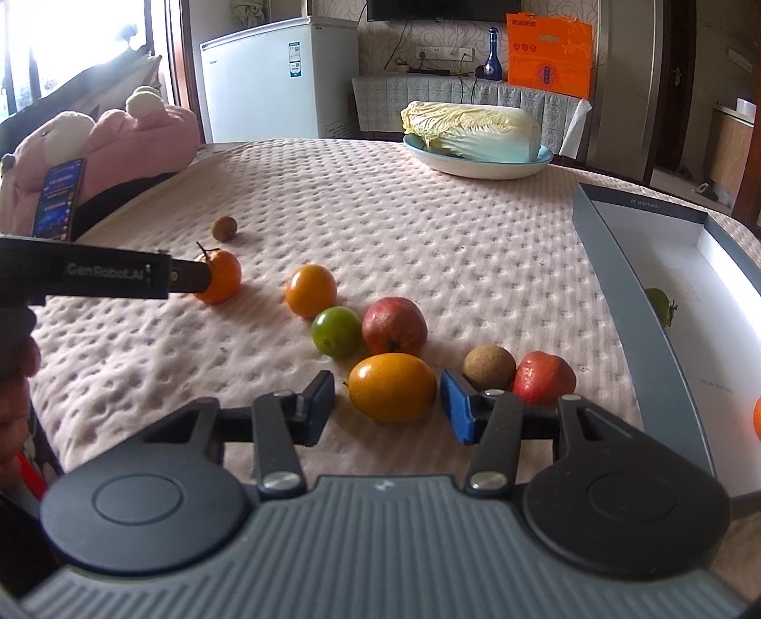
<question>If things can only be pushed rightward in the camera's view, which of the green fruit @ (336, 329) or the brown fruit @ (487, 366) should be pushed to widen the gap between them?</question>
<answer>the brown fruit</answer>
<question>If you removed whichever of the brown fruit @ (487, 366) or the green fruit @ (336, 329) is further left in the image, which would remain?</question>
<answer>the brown fruit</answer>
